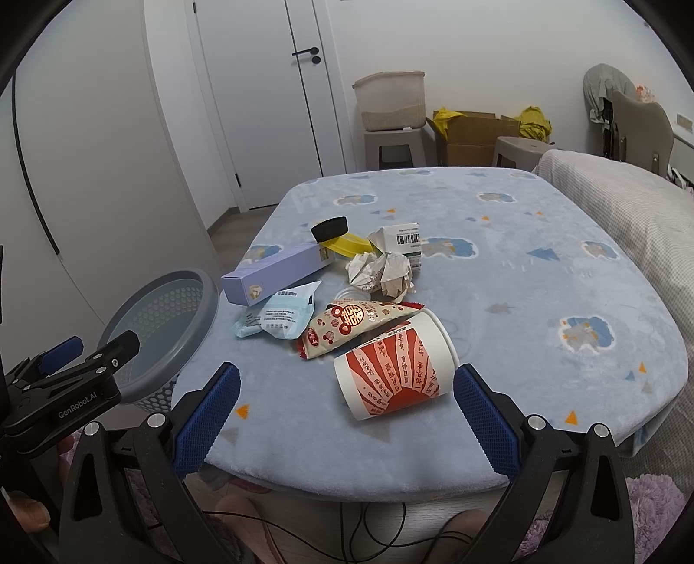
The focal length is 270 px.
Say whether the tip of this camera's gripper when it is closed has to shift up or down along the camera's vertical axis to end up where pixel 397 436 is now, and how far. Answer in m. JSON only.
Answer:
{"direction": "down", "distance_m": 0.077}

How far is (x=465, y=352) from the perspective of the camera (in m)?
0.228

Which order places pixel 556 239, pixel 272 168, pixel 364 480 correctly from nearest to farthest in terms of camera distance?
1. pixel 364 480
2. pixel 556 239
3. pixel 272 168

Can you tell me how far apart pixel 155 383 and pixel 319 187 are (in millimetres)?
553

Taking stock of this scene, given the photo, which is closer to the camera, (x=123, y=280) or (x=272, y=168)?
(x=123, y=280)

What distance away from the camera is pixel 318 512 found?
451 mm

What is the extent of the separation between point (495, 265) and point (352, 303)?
201mm

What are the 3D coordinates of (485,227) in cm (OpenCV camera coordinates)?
(22.2, -10.2, 38.1)

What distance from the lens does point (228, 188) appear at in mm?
1719

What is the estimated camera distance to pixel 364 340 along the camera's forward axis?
264 millimetres

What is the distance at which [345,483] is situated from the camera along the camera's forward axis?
0.530ft

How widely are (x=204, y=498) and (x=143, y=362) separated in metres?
0.447

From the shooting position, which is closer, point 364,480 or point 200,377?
point 364,480

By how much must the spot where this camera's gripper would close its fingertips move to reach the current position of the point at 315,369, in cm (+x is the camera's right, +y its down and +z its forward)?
(-3.1, 3.8, 11.4)

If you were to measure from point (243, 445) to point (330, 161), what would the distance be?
64.53 inches

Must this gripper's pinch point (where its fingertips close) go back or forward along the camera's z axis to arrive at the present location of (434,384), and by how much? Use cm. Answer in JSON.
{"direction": "forward", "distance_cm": 3.7}

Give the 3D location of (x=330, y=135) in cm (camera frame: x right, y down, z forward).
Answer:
(-10.0, -93.4, 140.6)

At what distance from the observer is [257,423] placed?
0.206m

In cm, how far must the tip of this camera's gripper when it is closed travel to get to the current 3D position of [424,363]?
6.3

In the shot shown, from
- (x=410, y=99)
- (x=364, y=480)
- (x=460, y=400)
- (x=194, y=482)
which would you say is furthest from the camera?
(x=410, y=99)

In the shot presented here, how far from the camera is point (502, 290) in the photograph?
276 mm

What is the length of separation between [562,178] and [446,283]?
57.8 cm

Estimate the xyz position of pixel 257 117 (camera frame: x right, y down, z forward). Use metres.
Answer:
(-0.566, -1.094, 1.361)

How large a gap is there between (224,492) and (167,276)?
57.3 cm

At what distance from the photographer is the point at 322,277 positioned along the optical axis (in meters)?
0.348

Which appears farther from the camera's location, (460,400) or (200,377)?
(200,377)

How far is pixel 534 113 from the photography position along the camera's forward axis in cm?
98.2
